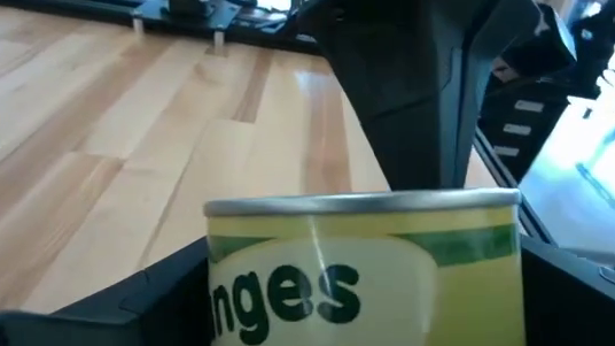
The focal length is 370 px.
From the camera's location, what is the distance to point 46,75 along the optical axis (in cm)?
37.6

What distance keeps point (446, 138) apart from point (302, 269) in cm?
6.9

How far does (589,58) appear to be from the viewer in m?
0.533

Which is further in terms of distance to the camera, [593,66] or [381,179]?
[593,66]

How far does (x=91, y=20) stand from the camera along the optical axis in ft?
1.674

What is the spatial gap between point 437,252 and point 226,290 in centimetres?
3.8

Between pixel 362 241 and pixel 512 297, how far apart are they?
3.1 centimetres

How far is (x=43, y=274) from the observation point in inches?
8.05

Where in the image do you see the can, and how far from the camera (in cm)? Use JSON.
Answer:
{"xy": [365, 279], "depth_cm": 6.0}

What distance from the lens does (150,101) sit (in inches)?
14.40

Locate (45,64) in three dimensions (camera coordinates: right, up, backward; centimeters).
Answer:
(-27.1, 11.2, -39.4)

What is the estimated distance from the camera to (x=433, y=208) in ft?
0.199

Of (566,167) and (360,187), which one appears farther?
(566,167)

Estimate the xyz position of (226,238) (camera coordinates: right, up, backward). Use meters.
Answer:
(-0.015, -0.012, -0.069)

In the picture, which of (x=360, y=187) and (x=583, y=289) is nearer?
(x=583, y=289)

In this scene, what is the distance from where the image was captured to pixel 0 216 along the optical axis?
0.231 metres

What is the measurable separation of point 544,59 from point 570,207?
206.8 cm

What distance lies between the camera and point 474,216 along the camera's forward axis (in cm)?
6.2
